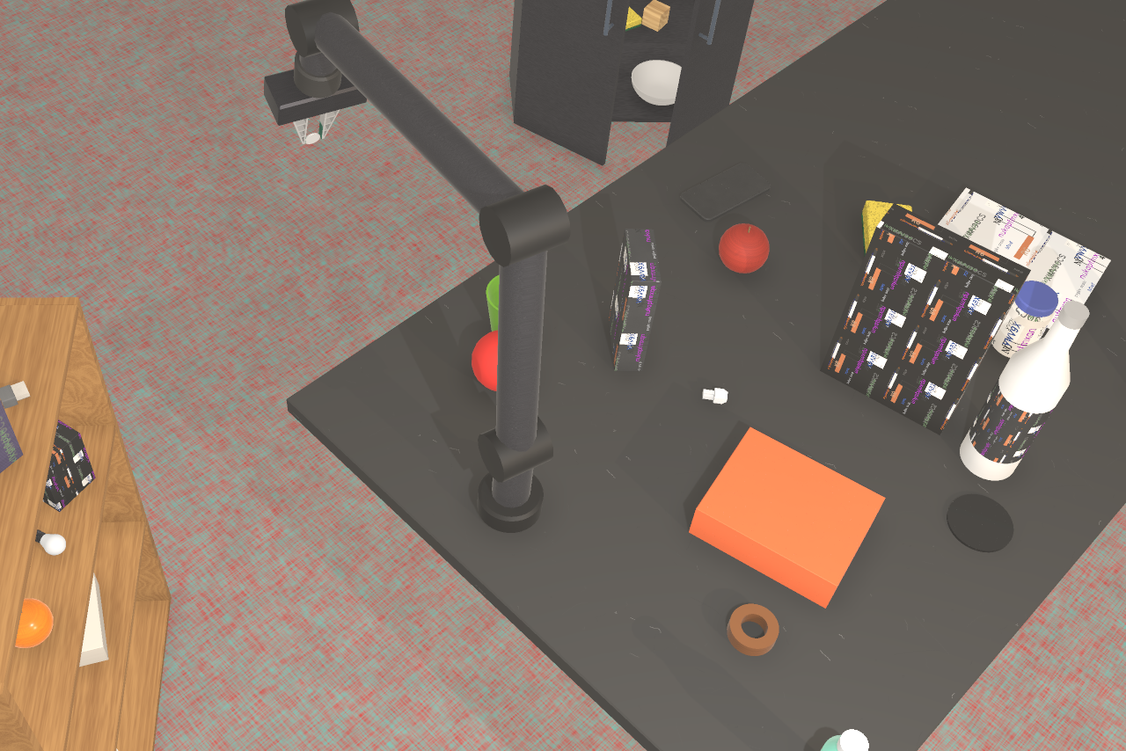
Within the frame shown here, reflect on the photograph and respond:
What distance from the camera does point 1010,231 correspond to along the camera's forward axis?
1.98 meters

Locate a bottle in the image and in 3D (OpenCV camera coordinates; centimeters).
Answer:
(1022, 399), at (56.5, 3.0, 158.9)

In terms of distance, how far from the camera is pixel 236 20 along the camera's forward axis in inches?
141.87

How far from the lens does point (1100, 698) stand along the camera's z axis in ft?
8.33

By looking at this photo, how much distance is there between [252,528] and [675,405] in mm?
1191

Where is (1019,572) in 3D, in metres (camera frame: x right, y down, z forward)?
(0.577, 0.248, 1.632)

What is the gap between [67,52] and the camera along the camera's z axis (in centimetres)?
345.9

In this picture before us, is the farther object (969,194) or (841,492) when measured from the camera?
(969,194)

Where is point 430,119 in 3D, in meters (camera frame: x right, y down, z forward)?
(-0.139, -0.269, 1.354)

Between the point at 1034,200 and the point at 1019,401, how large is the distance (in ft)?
1.97

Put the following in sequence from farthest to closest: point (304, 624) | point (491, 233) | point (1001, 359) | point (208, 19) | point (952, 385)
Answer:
point (208, 19) > point (304, 624) > point (1001, 359) > point (952, 385) > point (491, 233)

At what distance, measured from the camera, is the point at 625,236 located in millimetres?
1682

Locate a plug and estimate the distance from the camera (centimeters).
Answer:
[715, 395], 174.8 centimeters

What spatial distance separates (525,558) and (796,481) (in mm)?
353

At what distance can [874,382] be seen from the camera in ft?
5.78

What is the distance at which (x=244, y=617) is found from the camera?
8.156 ft

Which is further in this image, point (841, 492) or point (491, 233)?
point (841, 492)

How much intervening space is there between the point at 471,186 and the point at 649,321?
0.47 meters

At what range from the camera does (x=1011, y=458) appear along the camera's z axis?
1.68m
